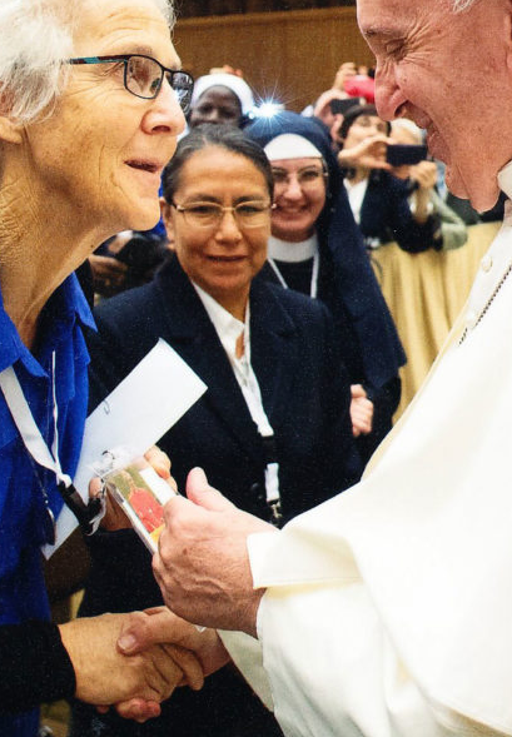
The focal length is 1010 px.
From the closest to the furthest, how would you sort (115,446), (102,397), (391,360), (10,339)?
(10,339) < (115,446) < (102,397) < (391,360)

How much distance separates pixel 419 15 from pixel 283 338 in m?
1.19

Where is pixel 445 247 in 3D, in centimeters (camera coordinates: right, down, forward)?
(80, -52, 428)

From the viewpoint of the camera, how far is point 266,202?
8.18ft

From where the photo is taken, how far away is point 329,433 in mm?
2415

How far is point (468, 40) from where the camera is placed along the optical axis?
1.29 meters

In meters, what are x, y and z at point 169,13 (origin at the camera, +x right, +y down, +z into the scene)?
(-0.14, -0.55, 1.55)

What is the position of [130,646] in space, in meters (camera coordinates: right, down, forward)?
(-0.17, 0.38, 1.44)

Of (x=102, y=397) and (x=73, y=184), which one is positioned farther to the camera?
(x=102, y=397)

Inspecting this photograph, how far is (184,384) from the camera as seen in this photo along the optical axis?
5.12ft

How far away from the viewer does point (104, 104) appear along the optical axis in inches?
54.2

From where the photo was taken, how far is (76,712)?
2104 millimetres

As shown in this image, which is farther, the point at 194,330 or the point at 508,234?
the point at 194,330

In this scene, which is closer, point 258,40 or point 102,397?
point 102,397

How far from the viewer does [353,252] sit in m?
3.43

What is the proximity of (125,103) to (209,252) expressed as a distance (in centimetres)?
101

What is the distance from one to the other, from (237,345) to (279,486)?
341mm

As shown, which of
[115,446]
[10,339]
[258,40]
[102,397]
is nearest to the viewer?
[10,339]

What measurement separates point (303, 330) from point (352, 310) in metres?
0.91

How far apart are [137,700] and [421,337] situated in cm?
296

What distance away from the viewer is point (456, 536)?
3.59 feet

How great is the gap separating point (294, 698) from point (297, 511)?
1.17 m

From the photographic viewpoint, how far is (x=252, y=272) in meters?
2.46
